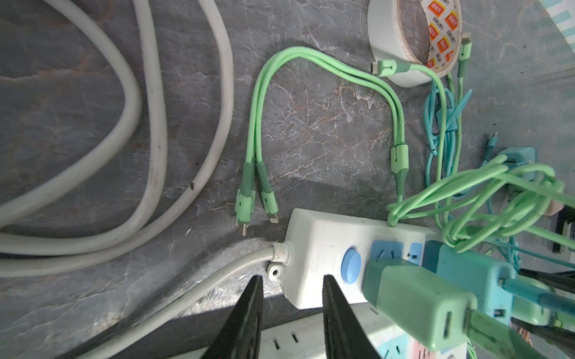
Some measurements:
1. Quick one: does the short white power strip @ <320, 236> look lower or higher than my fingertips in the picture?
higher
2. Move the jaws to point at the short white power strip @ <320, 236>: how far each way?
1.8 cm to the right, 0.4 cm up
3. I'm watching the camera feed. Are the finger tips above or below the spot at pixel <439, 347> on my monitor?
above
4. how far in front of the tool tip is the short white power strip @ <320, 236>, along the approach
2.8 cm
